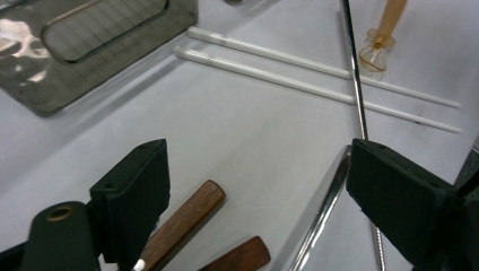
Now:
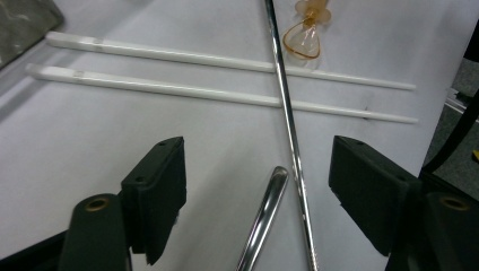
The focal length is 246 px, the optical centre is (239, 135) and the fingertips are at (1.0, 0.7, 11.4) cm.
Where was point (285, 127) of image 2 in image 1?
[357, 118]
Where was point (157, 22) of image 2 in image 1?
[262, 30]
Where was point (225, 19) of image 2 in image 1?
[312, 35]
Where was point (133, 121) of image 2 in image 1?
[245, 96]
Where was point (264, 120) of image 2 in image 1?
[340, 111]
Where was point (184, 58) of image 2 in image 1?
[283, 57]
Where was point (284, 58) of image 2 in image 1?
[358, 68]
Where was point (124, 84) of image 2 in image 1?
[241, 69]
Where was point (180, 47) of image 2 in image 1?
[279, 50]
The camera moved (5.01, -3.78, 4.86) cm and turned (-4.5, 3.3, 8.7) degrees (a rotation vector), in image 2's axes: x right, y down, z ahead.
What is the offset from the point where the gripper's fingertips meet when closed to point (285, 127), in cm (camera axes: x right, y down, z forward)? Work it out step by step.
In image 1: (357, 118)
Lens distortion: small
Without the rotation = (357, 118) rotated by (4.5, -3.3, -8.7) degrees = (336, 83)
Shift in x = 336 - 285 = 51 px
Pixels from centre = 336 - 239 = 97 px
Depth = (focal length * move right - pixels from centre * move ahead) / shift = (246 * 5.01 - 97 * 4.86) / 51 = (1232.46 - 471.42) / 51 = 761.04 / 51 = 14.9 cm
Right of the camera = (x - centre x) * depth / focal length = (285 - 239) * 14.9 / 246 = 2.8 cm
Down from the camera = (y - centre y) * depth / focal length = (127 - 135) * 14.9 / 246 = -0.5 cm
Offset = (right, down, depth) - fingertips = (2.8, -0.5, 14.9) - (1.0, 0.7, 11.4) = (1.8, -1.2, 3.5) cm
Between the fingers? no
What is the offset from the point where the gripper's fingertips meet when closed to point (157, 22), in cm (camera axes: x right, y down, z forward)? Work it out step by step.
In image 1: (262, 30)
Lens distortion: small
Without the rotation = (262, 30) rotated by (4.5, -3.3, -8.7) degrees = (230, 5)
Shift in x = 230 - 157 = 73 px
Pixels from centre = 230 - 239 = -9 px
Depth = (focal length * move right - pixels from centre * move ahead) / shift = (246 * 5.01 - (-9) * 4.86) / 73 = (1232.46 - (-43.74)) / 73 = 1276.2 / 73 = 17.5 cm
Right of the camera = (x - centre x) * depth / focal length = (157 - 239) * 17.5 / 246 = -5.8 cm
Down from the camera = (y - centre y) * depth / focal length = (22 - 135) * 17.5 / 246 = -8.0 cm
Offset = (right, down, depth) - fingertips = (-5.8, -8.0, 17.5) - (1.0, 0.7, 11.4) = (-6.8, -8.7, 6.1) cm
Between the fingers? no
